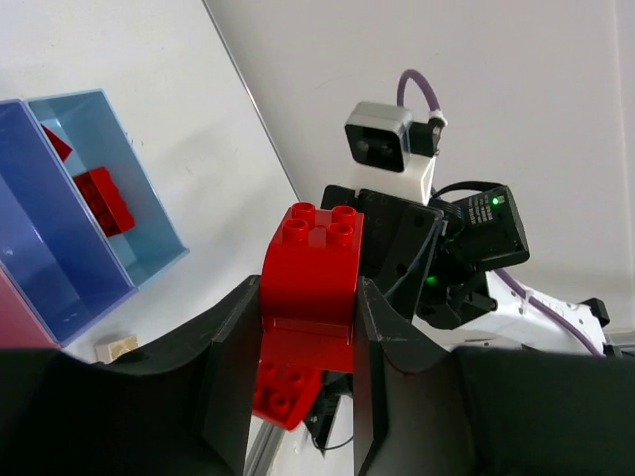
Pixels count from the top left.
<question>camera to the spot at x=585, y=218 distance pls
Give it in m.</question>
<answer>That's 0.711 m.</answer>
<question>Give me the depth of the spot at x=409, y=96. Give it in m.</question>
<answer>0.681 m from the camera.</answer>
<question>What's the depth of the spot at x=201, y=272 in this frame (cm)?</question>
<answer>About 50.3 cm.</answer>
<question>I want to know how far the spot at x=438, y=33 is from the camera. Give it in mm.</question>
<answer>Somewhere near 620 mm.</answer>
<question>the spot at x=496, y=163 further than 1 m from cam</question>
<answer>no</answer>
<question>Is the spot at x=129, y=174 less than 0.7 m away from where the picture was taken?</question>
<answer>yes</answer>
